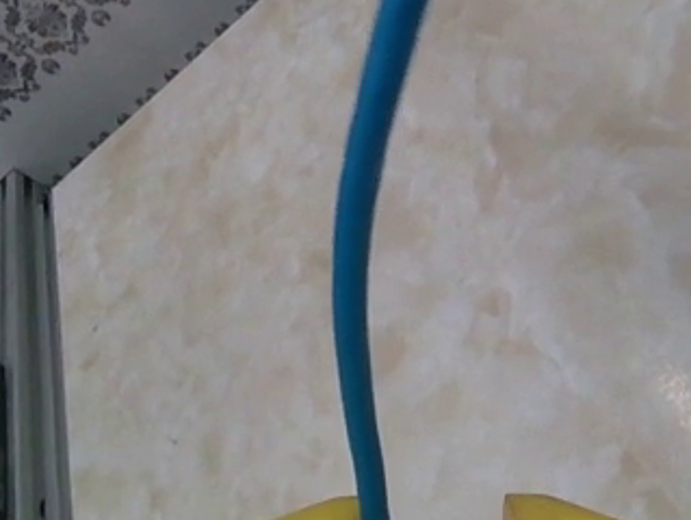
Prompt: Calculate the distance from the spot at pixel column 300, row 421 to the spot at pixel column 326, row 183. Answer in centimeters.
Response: 14.0 centimeters.

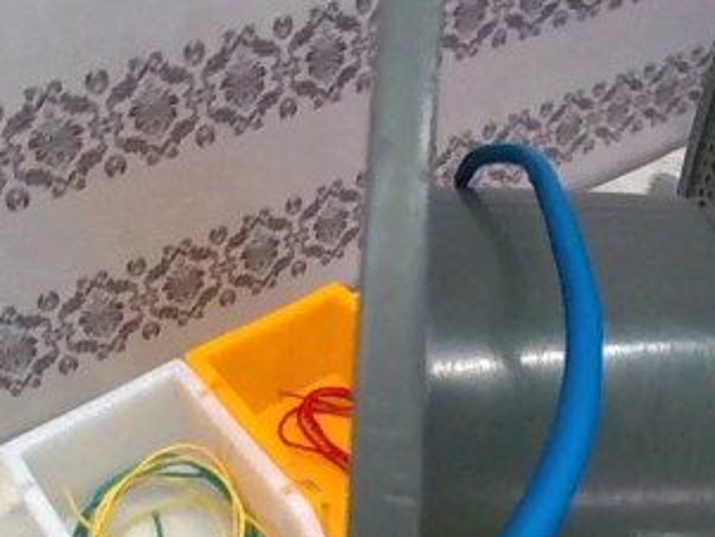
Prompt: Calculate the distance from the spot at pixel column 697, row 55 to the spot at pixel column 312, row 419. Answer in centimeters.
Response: 49.3 centimeters.

